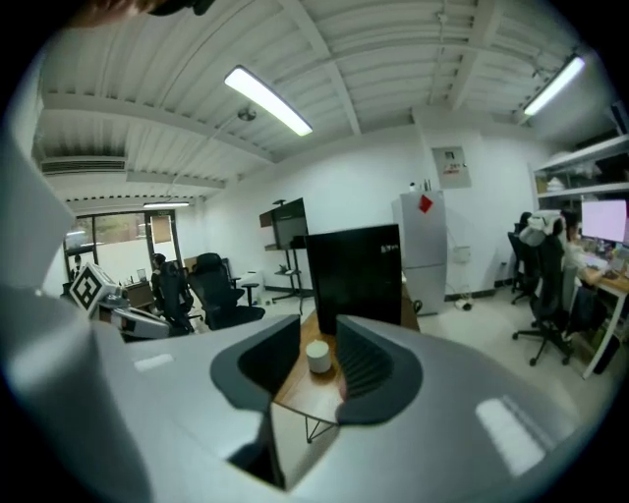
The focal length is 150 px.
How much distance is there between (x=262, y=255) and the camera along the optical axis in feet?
10.22

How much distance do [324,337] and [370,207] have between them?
1944mm

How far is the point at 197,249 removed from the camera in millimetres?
4107

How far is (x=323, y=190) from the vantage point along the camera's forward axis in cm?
237.0

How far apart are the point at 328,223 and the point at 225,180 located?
304.7cm

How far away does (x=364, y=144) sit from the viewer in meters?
1.99

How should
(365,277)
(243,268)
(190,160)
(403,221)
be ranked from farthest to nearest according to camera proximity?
(243,268) > (190,160) > (403,221) > (365,277)

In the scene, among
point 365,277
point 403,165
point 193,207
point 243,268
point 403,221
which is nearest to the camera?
point 365,277

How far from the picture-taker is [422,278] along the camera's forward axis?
1461mm

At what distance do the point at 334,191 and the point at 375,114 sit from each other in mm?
1398

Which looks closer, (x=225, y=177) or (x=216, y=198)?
(x=225, y=177)

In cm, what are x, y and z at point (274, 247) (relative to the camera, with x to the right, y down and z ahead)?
(-72.3, 0.7, 248.3)

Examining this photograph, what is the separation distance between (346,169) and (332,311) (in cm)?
219.8

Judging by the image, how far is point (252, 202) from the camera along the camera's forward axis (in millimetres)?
3062

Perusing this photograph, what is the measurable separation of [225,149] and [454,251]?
3.87 metres

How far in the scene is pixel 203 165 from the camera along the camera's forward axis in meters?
2.36

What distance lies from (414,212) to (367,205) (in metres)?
0.82

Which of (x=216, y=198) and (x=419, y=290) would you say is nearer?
(x=419, y=290)

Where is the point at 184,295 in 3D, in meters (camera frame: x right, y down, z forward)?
(-2.075, 0.763, 1.792)

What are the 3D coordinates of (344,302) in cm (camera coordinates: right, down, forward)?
(11.7, 23.4, 59.3)

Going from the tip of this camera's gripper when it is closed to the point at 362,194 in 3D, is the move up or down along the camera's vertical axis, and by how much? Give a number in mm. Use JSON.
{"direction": "up", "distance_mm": 856}

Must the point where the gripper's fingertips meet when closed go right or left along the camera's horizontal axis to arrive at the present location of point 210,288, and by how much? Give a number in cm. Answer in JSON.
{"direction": "left", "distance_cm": 116.2}

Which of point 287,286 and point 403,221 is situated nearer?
point 403,221

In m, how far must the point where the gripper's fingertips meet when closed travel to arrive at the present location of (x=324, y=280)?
0.52

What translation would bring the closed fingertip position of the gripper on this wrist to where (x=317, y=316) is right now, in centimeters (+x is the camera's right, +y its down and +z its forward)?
(1.3, 28.0, 55.3)

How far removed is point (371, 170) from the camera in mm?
2003

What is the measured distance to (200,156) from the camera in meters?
2.04
